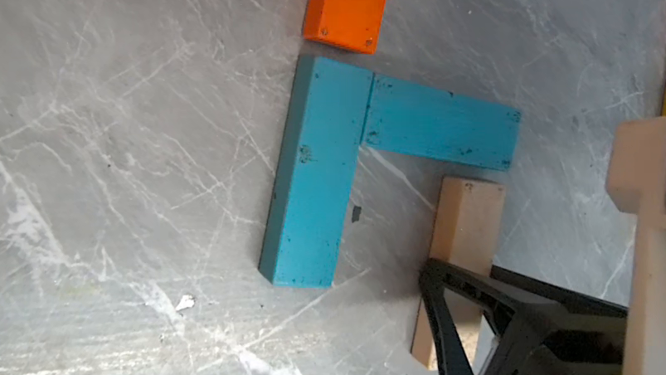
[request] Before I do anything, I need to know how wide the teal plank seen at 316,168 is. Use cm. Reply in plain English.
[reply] 3.3cm, roughly.
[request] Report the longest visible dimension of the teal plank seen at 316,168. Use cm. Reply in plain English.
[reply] Estimated 8.9cm.
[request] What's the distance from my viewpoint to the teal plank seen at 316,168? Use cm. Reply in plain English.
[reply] Around 22.9cm.
